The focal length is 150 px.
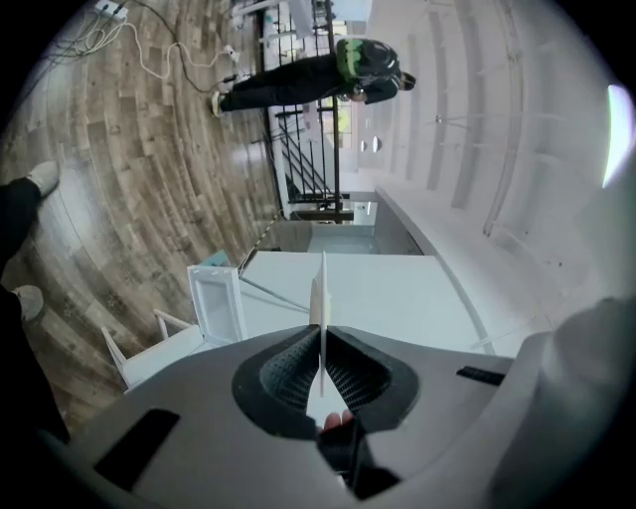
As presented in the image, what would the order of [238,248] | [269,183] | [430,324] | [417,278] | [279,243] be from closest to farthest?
[430,324]
[417,278]
[238,248]
[269,183]
[279,243]

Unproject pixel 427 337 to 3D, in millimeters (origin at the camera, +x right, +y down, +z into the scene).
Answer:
(725, 563, 795)

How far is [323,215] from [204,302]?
2.27 meters

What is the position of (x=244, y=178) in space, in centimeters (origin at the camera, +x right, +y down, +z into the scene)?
(-81.7, -82.7, 145.6)

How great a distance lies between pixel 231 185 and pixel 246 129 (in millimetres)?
757

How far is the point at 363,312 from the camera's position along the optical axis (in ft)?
3.34

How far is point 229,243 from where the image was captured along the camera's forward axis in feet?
4.24

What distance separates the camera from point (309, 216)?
8.542 feet

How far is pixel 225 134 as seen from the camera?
1.03 meters

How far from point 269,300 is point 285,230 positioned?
6.040 feet

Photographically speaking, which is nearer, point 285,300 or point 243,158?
point 285,300

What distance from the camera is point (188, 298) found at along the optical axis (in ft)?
2.75

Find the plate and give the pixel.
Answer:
(320, 293)

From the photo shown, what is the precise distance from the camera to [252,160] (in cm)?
154.9

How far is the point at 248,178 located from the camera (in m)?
1.53

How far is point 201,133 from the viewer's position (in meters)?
0.78

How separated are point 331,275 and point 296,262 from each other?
390mm

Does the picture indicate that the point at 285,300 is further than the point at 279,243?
No
